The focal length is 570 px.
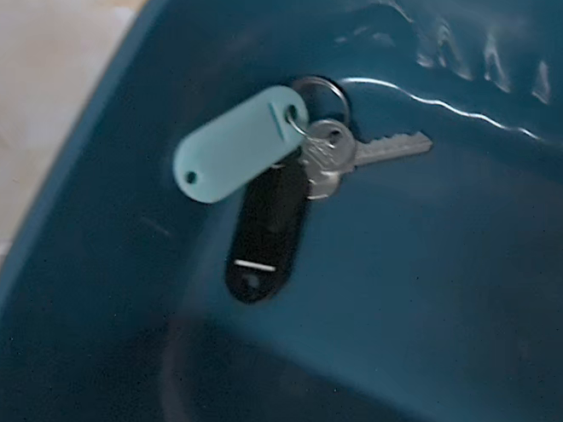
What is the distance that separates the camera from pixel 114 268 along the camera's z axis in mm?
178

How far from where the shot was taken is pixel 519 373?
16.8 centimetres

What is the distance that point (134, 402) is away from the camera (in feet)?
0.633

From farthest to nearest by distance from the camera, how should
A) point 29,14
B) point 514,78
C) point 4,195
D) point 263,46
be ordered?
point 29,14
point 4,195
point 263,46
point 514,78

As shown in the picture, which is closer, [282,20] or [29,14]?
[282,20]

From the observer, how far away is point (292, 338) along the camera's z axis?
19.5 centimetres

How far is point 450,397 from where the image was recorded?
0.173 metres

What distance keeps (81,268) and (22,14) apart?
14.2 cm

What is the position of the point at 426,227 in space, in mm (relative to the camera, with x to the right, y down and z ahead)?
(50, 5, 189)

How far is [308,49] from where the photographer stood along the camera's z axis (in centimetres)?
19.4

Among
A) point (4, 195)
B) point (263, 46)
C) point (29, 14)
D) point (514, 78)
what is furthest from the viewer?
point (29, 14)

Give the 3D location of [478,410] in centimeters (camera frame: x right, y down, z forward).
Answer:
(6.2, 5.9, 17.0)

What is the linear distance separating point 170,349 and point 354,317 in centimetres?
6.1

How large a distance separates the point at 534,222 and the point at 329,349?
3.08 inches

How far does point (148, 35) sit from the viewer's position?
16.2cm

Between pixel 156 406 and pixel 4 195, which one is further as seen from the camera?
pixel 4 195

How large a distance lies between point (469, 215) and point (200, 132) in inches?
3.47

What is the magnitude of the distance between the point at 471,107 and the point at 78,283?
0.127 m

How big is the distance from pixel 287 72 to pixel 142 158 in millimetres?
56

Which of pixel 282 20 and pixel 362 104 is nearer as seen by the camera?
pixel 282 20

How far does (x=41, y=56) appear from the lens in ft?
0.854

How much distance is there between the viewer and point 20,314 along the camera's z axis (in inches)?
6.18

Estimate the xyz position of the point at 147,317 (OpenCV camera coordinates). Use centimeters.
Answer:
(-3.8, 3.1, 19.5)
